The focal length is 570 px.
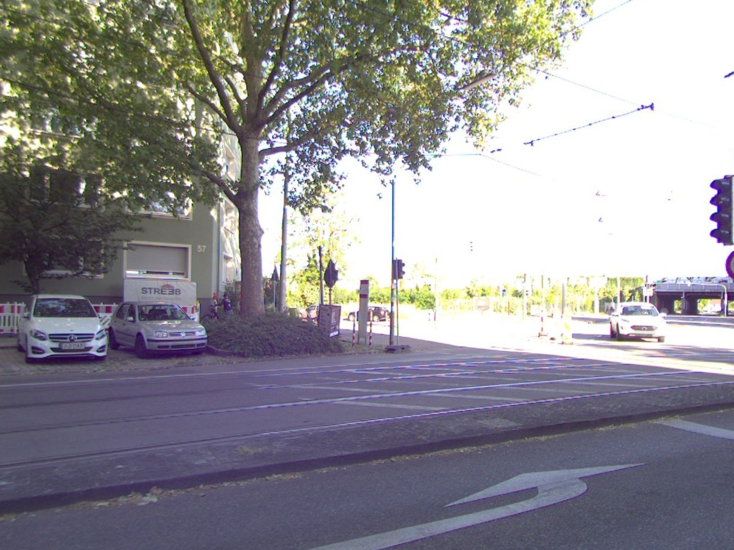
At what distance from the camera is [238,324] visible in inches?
636

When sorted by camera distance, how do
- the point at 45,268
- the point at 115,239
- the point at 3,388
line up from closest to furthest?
the point at 3,388 < the point at 45,268 < the point at 115,239

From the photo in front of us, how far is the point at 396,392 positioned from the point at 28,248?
17.8 meters

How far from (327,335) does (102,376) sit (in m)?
8.19

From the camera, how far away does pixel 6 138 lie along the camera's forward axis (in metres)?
21.1

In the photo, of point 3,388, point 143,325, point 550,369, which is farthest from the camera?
point 143,325

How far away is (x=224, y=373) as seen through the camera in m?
10.4

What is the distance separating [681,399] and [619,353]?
8802 mm

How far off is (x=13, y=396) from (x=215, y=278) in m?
22.2

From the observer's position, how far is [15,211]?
19538 millimetres

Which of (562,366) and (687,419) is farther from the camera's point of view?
(562,366)

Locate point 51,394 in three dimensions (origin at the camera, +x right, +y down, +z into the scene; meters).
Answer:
(-4.37, 1.59, 7.70)

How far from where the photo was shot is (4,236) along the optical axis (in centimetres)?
1925

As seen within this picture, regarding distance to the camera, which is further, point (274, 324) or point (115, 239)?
point (115, 239)

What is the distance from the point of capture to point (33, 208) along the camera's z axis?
20025mm

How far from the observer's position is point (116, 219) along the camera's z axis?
2202 centimetres

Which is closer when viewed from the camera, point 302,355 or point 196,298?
point 302,355

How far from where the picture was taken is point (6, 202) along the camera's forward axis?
19996mm

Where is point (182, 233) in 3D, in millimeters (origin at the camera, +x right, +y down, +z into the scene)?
(-8946, -1927, 27580)

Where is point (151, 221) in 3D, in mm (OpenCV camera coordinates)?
(-10137, -2402, 26704)

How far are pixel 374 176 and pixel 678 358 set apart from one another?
11963 millimetres

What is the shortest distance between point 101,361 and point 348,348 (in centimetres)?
717

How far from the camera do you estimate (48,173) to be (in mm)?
20760
